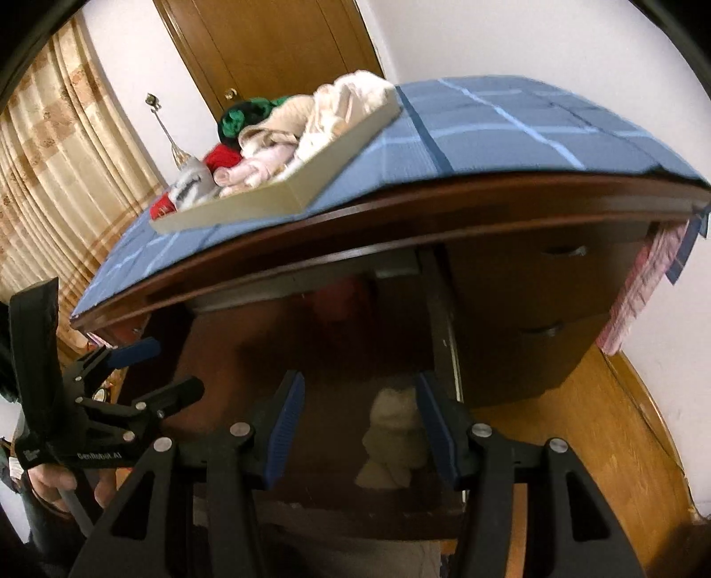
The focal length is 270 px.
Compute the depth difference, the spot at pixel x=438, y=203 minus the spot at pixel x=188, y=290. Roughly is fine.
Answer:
My estimate is -108 mm.
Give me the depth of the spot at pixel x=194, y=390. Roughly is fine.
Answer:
It's roughly 153 mm from the lens.
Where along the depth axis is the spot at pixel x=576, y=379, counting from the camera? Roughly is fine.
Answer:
Around 689 mm.
